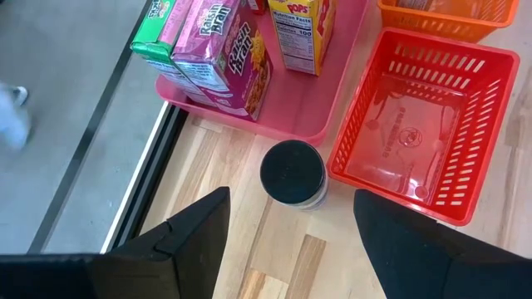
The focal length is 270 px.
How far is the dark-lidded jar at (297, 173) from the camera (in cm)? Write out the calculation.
Actual size ≈ 4.6 cm
Endpoints: (261, 164), (326, 181)
Size in the image = √((326 − 261)² + (181 − 164)²) = 67 px
Depth = focal length × actual size / size in the image = 270 × 4.6 / 67 = 18.5 cm
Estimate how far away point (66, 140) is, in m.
1.43
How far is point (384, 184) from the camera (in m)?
0.27
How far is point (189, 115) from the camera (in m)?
0.34
